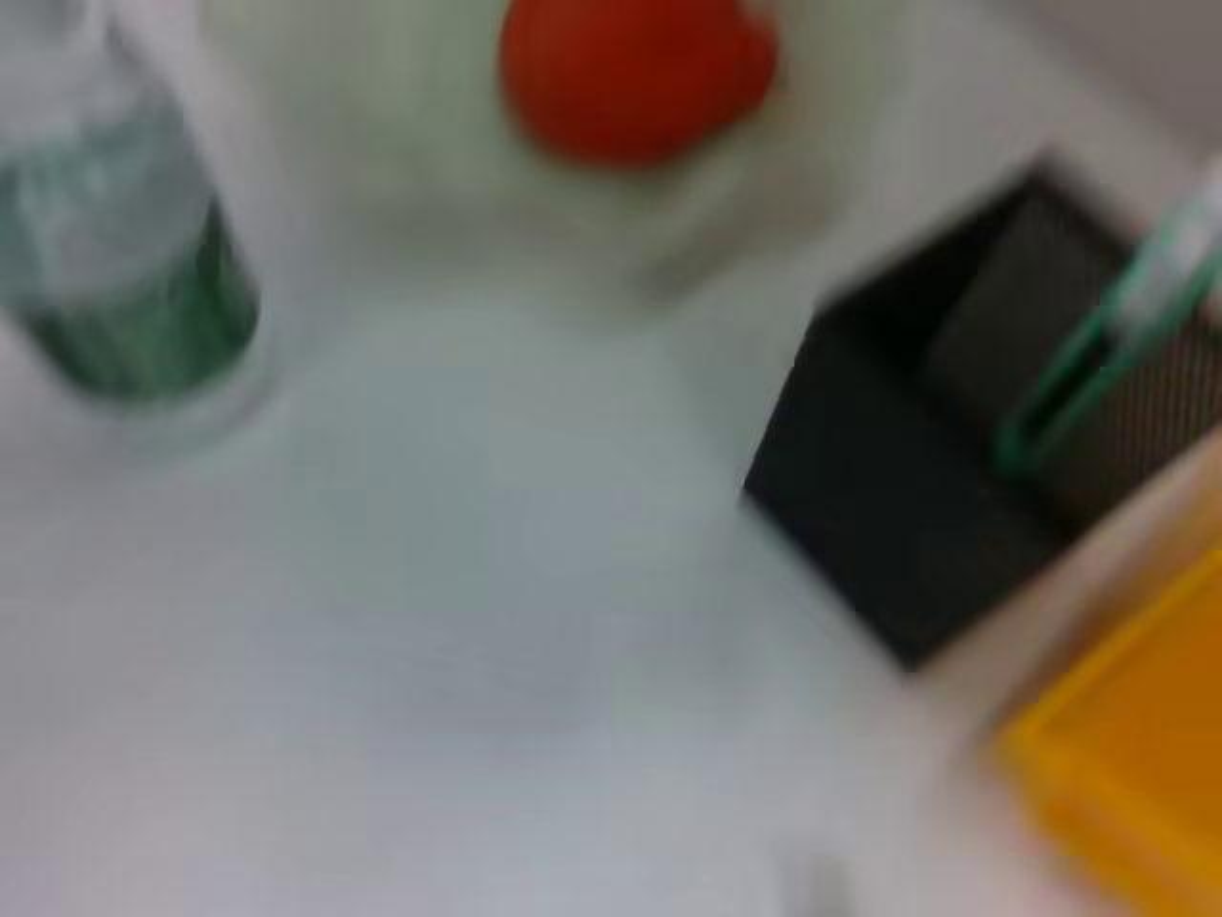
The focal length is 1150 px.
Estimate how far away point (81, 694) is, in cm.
30.2
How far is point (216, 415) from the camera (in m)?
0.315
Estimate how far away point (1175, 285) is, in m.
0.209
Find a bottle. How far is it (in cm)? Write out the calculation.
Position in the image: (125, 285)
Edges: (129, 44), (129, 415)
Size in the image = 415 - 44 = 371 px
Actual size ~ 9.1 cm
Depth = focal length * actual size / size in the image = 1150 * 9.1 / 371 = 28.2 cm
